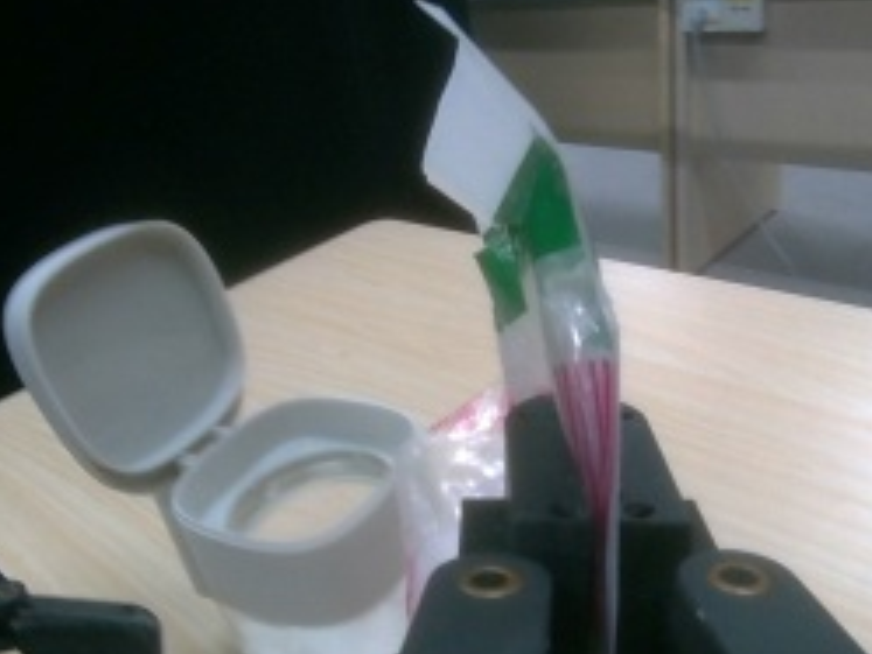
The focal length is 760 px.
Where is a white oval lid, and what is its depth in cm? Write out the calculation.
Location: (117, 323)
Opposite edges: (78, 243), (183, 453)
Size in the image = sqrt((183 - 78)^2 + (453 - 243)^2) = 235 px
Real size ≈ 7.6 cm
Depth = focal length * real size / size in the image = 760 * 7.6 / 235 = 24.6 cm
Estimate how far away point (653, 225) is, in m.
2.126
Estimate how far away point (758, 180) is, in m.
2.030
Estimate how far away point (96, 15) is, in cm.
72.7
